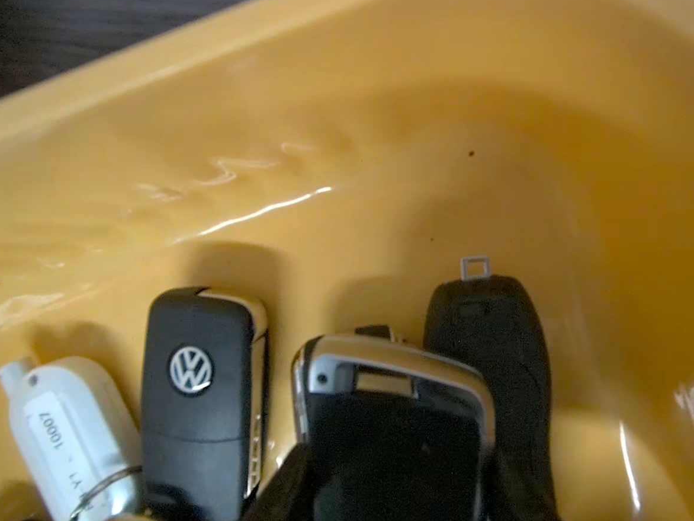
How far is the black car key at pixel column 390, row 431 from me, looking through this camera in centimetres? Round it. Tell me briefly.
8 cm from the camera.
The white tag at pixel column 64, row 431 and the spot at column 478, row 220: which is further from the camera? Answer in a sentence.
The white tag at pixel column 64, row 431, it's more distant.
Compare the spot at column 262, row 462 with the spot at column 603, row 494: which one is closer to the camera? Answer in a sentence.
The spot at column 603, row 494 is closer to the camera.
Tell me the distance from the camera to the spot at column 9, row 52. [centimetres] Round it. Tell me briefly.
Somewhere near 15 cm.
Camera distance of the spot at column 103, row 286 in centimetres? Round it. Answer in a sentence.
It's about 15 cm away.
